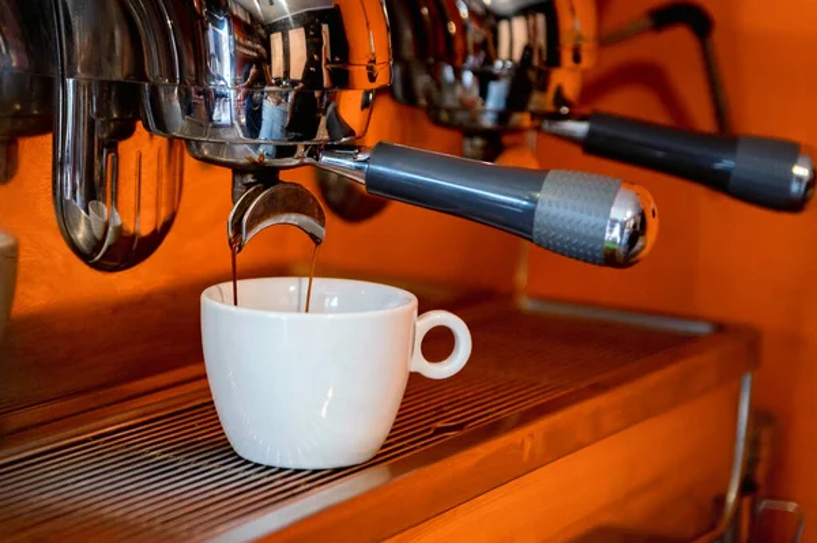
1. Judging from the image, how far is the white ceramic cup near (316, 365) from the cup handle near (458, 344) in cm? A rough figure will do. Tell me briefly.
Looks like 8 centimeters.
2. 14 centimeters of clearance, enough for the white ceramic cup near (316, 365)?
yes
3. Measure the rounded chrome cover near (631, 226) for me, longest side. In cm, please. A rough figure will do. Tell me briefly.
Probably 3 centimeters.
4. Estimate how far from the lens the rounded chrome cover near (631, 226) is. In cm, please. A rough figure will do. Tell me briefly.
I'd say 60 centimeters.
